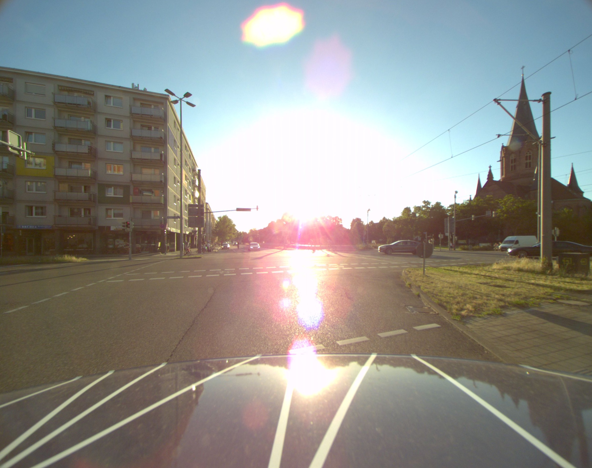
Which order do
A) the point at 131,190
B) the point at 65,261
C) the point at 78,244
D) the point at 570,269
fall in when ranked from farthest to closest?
1. the point at 78,244
2. the point at 131,190
3. the point at 65,261
4. the point at 570,269

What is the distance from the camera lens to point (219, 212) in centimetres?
3192

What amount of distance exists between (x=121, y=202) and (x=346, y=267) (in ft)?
98.6

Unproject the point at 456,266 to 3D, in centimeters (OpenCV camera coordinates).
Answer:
(906, 187, 1241)

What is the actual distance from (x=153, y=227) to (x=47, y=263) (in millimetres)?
12336

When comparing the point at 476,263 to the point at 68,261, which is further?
the point at 68,261

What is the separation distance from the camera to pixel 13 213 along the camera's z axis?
85.4ft

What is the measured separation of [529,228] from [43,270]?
8172 centimetres

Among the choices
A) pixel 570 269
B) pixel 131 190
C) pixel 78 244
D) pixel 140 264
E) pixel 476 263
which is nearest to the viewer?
pixel 570 269

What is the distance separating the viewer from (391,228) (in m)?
55.5

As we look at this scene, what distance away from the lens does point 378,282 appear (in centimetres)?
800

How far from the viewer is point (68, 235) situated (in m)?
29.1

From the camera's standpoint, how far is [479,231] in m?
63.8

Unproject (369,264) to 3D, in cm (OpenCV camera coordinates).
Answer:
(458, 194, 1387)

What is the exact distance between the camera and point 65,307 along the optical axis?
5850 mm

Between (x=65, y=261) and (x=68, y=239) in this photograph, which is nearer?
(x=65, y=261)

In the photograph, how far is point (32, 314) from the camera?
539 centimetres

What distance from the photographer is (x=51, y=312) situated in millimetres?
5496

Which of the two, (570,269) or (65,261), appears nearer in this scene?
(570,269)

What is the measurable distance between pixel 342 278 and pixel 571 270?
26.3 ft

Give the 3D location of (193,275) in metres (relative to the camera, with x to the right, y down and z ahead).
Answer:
(-4.82, 1.96, 10.57)

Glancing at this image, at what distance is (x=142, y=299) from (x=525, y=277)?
45.2 feet

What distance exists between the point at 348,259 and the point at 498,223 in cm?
6632
